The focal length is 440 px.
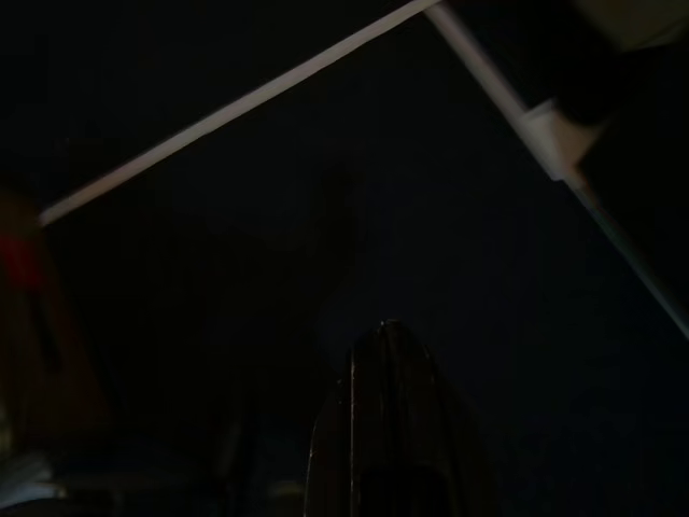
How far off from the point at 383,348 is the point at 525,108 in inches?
26.80

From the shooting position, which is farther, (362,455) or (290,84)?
(290,84)

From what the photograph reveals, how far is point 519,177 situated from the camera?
0.648 meters

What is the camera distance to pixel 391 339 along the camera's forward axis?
0.309 ft

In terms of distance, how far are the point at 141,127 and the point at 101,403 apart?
1.499 ft

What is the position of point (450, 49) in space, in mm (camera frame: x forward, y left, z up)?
(712, -183, 347)

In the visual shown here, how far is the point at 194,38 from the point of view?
0.780 m

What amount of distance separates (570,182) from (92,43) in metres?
0.877

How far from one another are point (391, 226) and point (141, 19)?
62.6cm

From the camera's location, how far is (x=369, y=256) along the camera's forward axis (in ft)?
2.081

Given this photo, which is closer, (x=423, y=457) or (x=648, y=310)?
(x=423, y=457)

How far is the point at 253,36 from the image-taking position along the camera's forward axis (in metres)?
0.774

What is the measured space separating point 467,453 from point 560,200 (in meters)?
0.642

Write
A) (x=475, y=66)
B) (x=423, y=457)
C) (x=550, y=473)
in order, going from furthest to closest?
(x=475, y=66), (x=550, y=473), (x=423, y=457)

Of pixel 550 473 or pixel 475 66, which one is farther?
pixel 475 66

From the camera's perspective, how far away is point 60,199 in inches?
29.21

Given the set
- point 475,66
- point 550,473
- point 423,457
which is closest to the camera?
point 423,457

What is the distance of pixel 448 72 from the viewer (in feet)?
2.314

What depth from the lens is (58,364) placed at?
0.566 metres

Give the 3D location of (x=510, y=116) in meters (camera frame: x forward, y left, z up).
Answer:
(0.666, -0.265, 0.219)

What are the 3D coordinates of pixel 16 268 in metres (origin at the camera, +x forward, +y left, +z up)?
(0.590, 0.442, -0.014)

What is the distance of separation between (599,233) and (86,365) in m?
0.756

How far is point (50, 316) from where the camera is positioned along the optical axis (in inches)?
23.67
